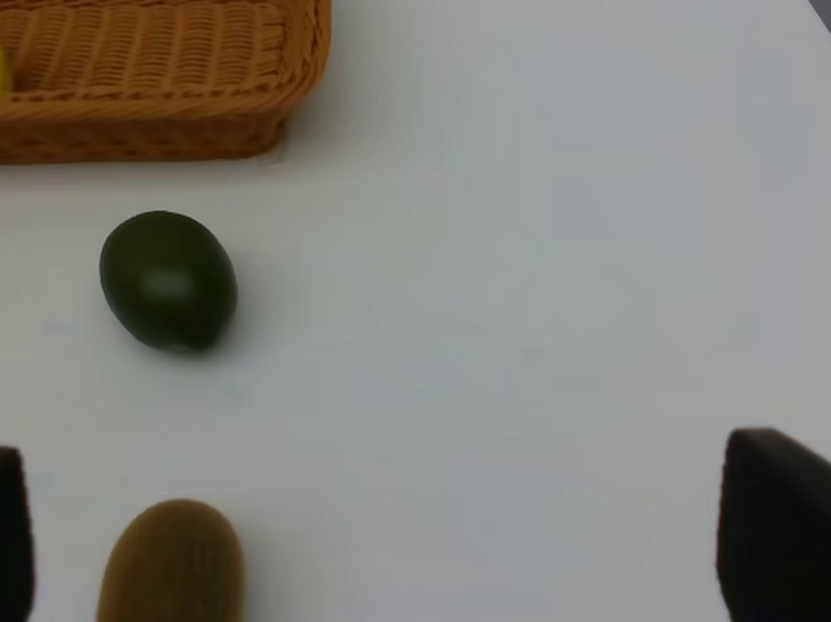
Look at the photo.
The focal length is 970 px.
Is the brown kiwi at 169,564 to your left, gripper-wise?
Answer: yes
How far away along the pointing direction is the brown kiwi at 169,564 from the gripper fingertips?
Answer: 180 mm
